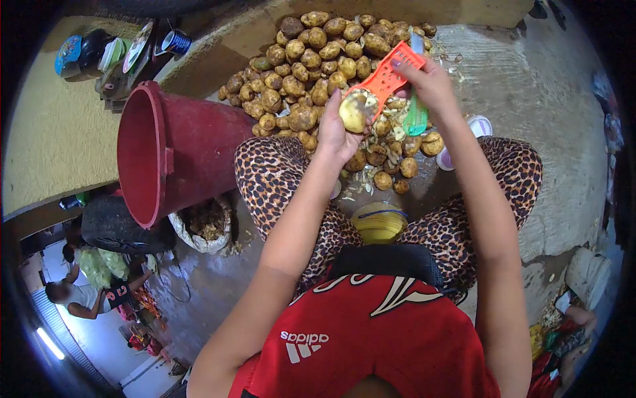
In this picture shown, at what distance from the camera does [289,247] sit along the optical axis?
1.038ft

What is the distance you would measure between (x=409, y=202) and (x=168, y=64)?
42.72 inches

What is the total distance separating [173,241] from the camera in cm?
121.2

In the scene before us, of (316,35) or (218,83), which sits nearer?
(316,35)

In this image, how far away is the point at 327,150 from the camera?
1.003 ft

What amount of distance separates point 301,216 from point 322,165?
0.087m

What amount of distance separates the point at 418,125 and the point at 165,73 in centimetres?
87.9

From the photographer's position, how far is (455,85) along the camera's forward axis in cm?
52.1

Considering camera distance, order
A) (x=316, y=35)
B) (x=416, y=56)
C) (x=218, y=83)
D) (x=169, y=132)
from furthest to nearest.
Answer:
(x=218, y=83)
(x=316, y=35)
(x=169, y=132)
(x=416, y=56)

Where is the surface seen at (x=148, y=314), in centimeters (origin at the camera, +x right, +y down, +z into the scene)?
(-226.4, 157.3, 169.7)

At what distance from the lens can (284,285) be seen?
0.980 ft

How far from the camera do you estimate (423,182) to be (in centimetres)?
68.5

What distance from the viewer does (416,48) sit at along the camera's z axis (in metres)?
0.228

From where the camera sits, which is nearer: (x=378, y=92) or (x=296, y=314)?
(x=296, y=314)

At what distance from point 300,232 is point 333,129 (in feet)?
0.550

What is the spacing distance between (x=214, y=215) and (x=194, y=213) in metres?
0.161

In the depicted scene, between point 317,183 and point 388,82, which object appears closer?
point 388,82

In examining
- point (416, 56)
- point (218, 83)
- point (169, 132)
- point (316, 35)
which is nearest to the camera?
point (416, 56)

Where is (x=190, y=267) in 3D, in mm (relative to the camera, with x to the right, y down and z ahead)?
(-919, 508, 1219)

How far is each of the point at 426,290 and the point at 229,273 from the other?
46.55 inches

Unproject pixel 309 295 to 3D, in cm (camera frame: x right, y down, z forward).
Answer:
(-0.9, 13.0, 25.1)

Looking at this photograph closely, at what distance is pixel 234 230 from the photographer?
990mm

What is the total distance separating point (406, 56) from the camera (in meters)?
0.215
